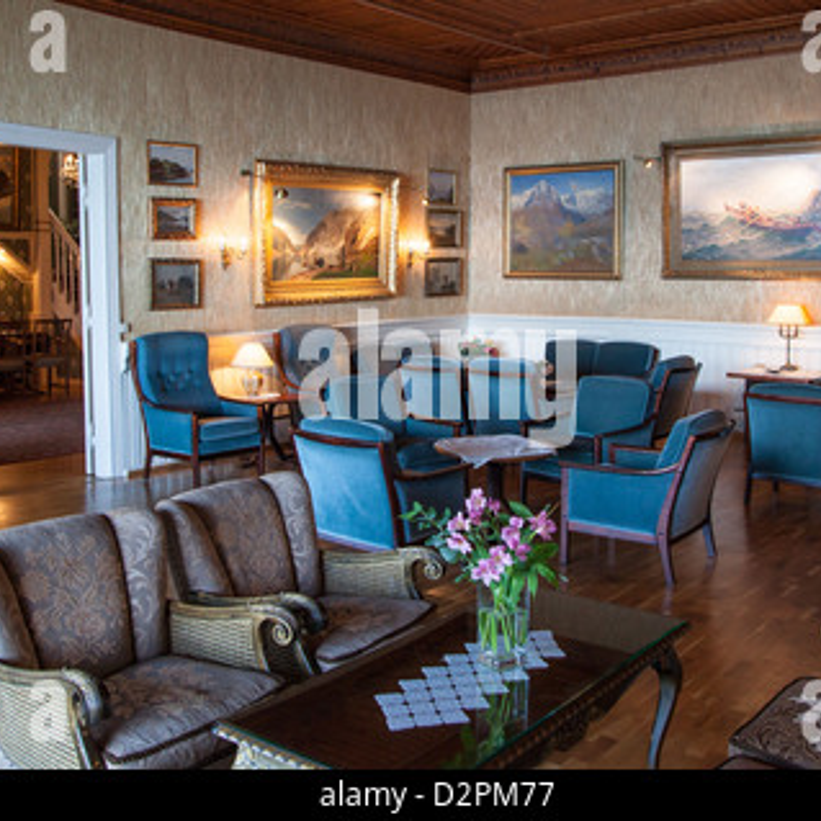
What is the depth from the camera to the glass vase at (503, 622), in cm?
344.1
